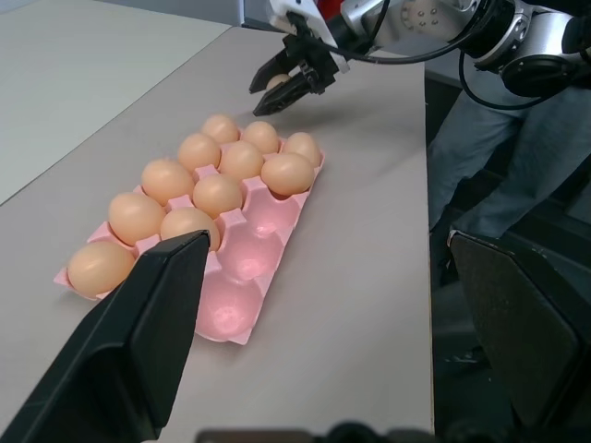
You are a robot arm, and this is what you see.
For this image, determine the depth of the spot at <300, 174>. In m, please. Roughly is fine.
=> 0.31 m
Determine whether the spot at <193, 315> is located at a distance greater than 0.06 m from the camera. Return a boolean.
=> true
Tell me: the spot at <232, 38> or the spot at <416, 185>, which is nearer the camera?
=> the spot at <416, 185>
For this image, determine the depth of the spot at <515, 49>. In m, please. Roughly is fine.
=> 0.34 m
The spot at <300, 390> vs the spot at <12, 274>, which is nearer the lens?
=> the spot at <300, 390>
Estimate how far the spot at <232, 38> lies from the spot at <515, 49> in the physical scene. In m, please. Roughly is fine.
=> 0.48 m
